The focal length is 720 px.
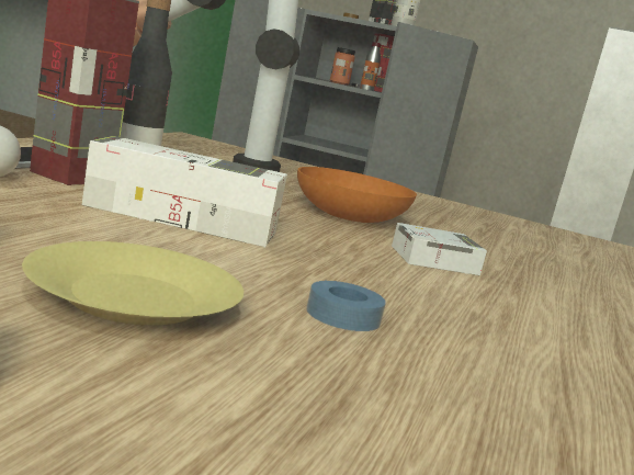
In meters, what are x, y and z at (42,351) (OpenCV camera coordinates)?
(-0.157, 0.065, 0.409)

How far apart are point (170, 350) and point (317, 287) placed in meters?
0.159

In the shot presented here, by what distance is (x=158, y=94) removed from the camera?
0.938m

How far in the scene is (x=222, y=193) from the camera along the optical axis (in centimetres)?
72.6

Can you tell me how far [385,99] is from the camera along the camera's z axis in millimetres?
2191

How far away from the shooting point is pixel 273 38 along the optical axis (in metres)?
1.025

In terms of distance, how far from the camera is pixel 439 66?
2238 millimetres

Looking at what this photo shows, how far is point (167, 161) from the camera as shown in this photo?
2.379 feet

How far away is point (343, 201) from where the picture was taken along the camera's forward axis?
91.1cm

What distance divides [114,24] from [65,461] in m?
0.611

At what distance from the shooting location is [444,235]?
83.5 centimetres

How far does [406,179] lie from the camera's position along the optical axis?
2310 millimetres

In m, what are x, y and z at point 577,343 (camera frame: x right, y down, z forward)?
(0.228, 0.093, 0.639)

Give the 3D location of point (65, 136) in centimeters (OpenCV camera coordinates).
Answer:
(-28.4, -11.4, 81.0)

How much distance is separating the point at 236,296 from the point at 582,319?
1.252 feet
